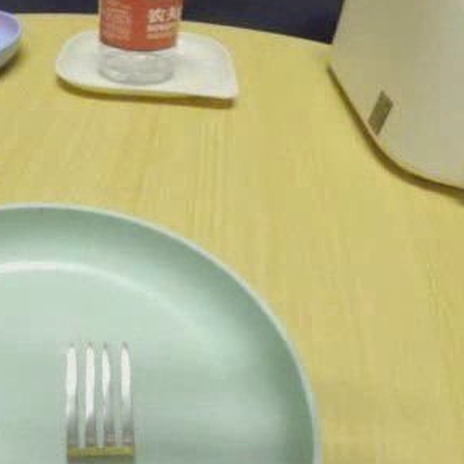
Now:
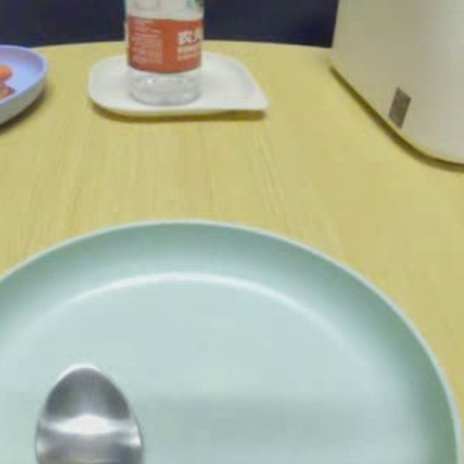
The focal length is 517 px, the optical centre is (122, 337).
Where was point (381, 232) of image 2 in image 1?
[318, 243]
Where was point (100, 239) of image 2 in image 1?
out of view
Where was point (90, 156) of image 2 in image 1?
[34, 128]
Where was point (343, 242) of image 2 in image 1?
[269, 248]
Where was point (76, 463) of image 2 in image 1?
out of view
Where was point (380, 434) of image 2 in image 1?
out of view
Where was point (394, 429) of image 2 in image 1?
out of view
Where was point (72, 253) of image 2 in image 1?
out of view
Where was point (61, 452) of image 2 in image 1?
out of view
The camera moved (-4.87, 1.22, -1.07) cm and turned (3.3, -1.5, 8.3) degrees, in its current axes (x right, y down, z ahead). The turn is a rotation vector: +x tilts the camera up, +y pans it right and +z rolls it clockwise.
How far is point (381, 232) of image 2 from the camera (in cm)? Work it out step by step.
Same point in image 1: (318, 243)
Lens distortion: too large to triangulate
Depth by eye ≈ 27.2 cm
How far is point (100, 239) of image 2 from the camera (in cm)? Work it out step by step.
Same point in image 1: out of view, so can't triangulate
Depth by eye ≈ 22.9 cm
